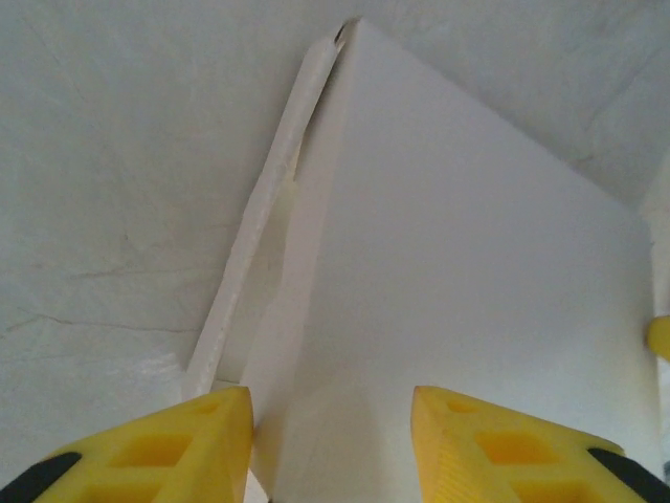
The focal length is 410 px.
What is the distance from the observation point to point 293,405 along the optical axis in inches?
3.84

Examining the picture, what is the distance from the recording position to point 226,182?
0.15 m

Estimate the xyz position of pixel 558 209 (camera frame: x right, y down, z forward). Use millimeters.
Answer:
(94, -18, 167)

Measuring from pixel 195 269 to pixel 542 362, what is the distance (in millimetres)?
134

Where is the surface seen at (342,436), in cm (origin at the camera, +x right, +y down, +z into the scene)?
(0.3, 4.6, 10.3)

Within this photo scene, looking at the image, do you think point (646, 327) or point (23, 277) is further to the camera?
point (646, 327)

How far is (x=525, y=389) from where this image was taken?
14.6 centimetres

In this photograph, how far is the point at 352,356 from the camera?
10.8 cm

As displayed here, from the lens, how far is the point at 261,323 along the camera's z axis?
167mm

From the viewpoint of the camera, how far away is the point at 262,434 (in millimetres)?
99

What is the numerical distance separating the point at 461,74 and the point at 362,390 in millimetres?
138

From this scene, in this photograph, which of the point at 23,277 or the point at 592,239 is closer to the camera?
the point at 23,277

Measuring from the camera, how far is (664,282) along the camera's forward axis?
28.6 cm

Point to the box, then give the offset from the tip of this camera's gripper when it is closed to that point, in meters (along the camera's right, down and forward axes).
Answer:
(461, 272), offset (0.042, -0.029, 0.040)

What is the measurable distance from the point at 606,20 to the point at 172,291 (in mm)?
234

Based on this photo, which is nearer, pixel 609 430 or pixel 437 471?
pixel 437 471

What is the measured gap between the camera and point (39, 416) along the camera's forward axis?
14.4 centimetres

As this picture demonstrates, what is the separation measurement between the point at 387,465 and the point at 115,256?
0.357 ft
